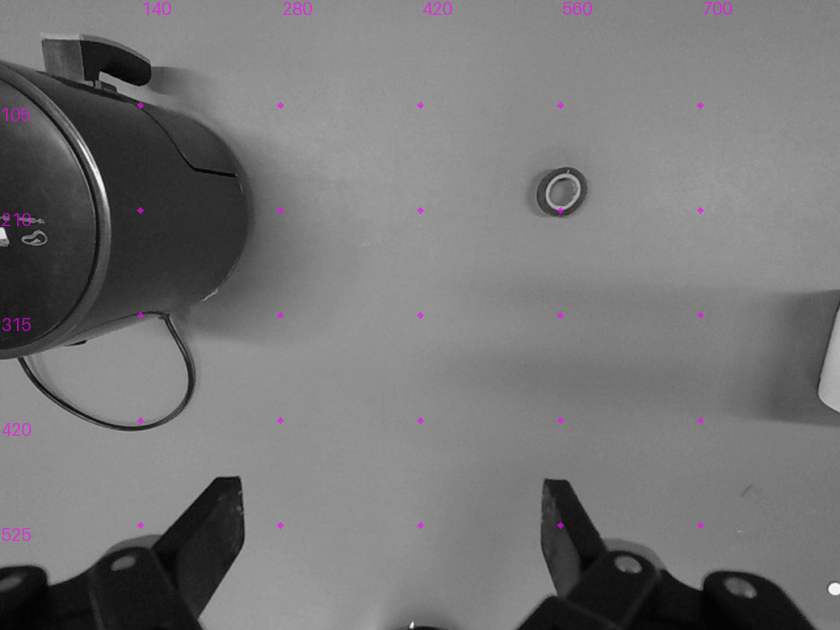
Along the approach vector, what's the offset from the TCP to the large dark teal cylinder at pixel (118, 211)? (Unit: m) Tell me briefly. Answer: The large dark teal cylinder at pixel (118, 211): 0.217 m.
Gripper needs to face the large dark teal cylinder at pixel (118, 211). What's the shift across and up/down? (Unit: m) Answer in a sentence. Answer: It needs 0.214 m to the left and 0.123 m up.
